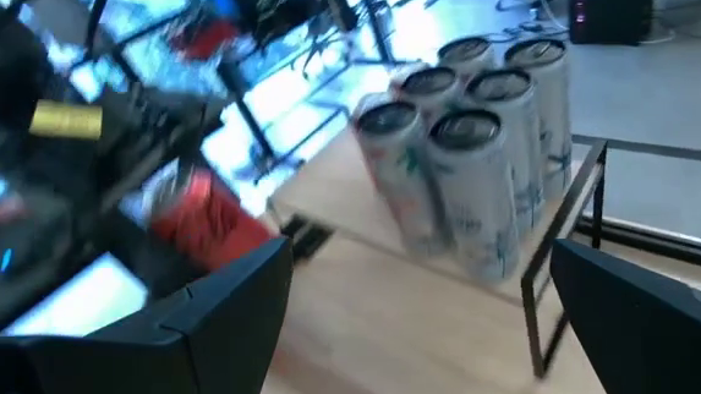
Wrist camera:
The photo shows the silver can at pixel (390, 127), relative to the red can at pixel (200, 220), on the right.
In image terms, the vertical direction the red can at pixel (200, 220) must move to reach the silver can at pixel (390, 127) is up.
